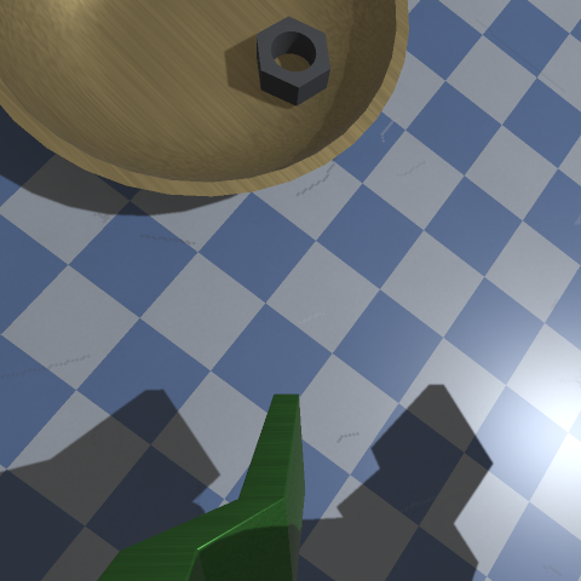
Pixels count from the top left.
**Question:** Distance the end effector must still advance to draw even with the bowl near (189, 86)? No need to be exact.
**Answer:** 7 cm

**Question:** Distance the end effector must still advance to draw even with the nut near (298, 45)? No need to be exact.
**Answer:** 7 cm

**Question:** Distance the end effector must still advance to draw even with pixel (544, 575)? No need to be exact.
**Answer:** 1 cm

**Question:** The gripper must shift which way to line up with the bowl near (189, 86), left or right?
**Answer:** Left

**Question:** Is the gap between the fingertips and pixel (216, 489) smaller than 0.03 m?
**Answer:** No

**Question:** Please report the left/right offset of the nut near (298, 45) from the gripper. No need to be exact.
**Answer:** Left: 4 cm

